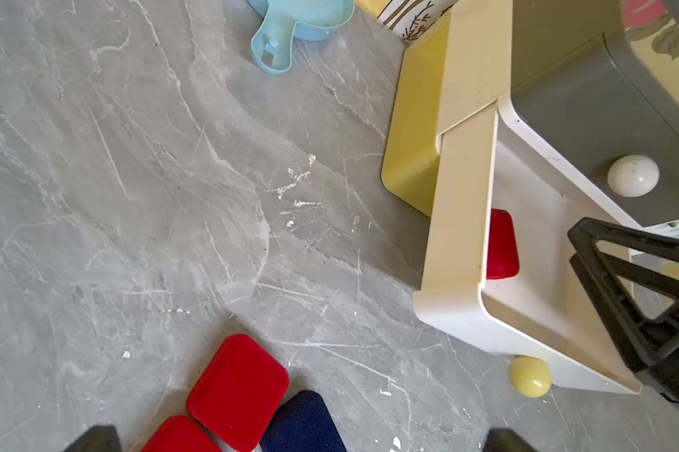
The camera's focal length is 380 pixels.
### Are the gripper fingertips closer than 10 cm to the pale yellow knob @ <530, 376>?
No.

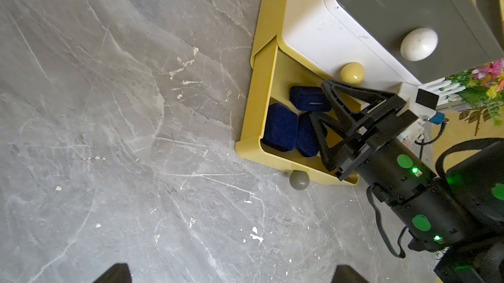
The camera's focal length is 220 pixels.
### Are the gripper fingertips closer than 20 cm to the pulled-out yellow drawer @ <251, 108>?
No.

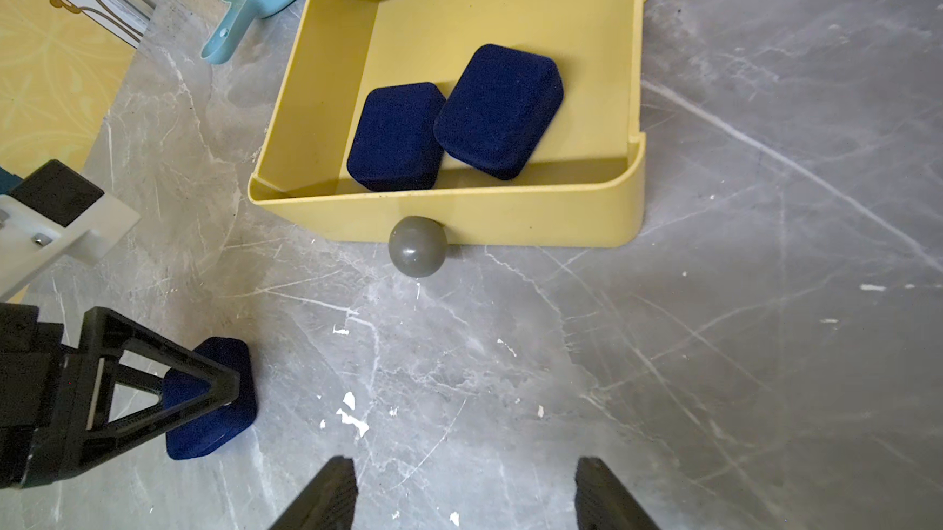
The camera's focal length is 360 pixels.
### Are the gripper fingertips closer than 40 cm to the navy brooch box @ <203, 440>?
Yes.

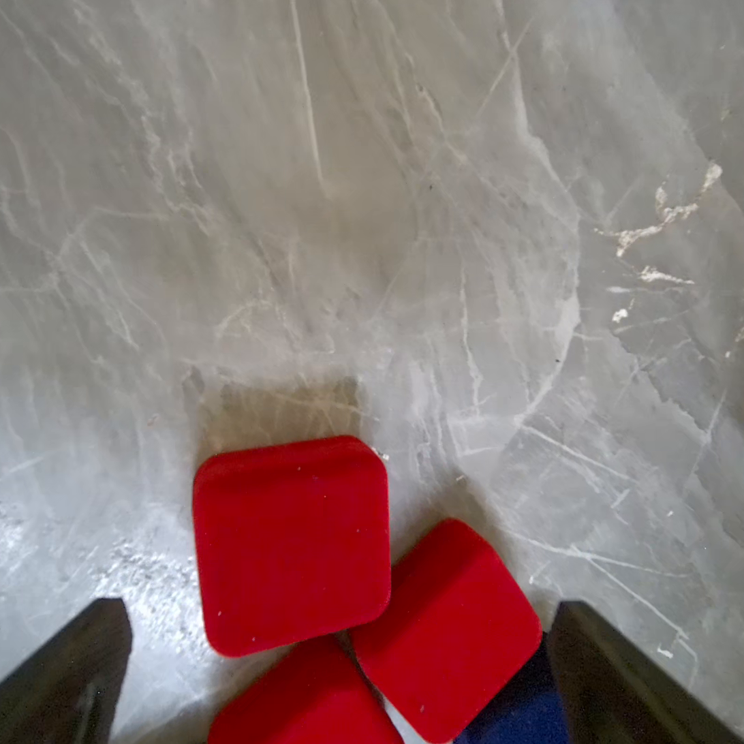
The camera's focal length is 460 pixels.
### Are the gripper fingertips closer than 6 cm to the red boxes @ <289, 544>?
Yes.

